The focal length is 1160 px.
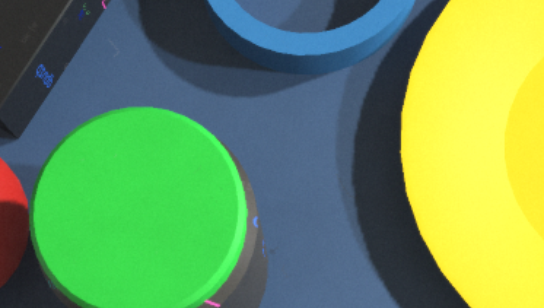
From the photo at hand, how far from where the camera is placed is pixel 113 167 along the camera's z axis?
14.89 inches

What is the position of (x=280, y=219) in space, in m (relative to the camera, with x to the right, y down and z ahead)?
(0.004, 0.027, 0.488)

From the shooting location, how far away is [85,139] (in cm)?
38.1

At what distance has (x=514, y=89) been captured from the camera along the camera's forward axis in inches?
19.47

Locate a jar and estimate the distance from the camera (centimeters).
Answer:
(150, 232), 37.2 centimeters

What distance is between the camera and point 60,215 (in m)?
0.374

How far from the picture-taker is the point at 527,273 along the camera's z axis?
468 millimetres

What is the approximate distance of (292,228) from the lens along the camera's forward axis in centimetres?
48.7

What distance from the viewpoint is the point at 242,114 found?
50.1 cm

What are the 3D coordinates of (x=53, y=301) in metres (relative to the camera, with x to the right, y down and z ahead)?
(-0.092, 0.062, 0.483)

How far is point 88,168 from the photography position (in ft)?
1.241
